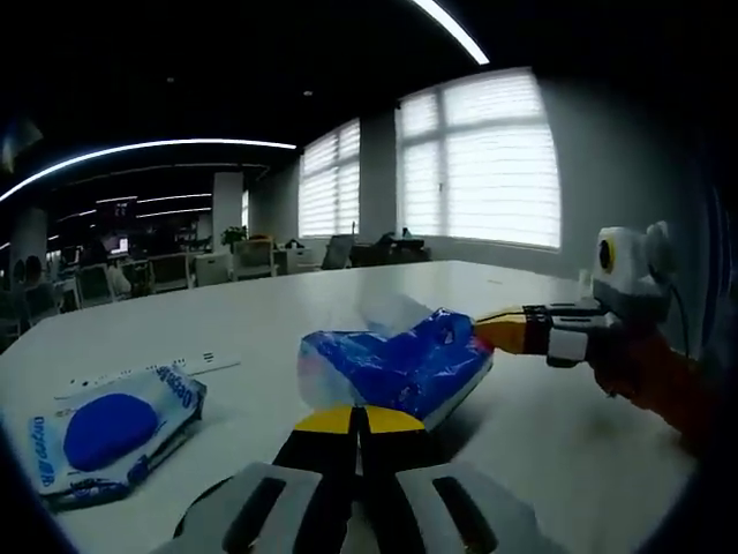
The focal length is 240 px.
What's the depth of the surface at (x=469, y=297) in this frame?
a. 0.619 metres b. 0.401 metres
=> a.
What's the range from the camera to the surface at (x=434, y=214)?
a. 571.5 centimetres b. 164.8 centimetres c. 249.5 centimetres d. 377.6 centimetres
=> c.
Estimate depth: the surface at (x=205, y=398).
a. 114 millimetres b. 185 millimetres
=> b.
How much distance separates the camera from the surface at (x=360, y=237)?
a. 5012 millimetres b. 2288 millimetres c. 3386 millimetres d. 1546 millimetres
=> c.
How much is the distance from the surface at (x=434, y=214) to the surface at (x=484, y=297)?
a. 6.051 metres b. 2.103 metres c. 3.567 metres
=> b.
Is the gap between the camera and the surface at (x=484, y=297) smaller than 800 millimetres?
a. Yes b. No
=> a.
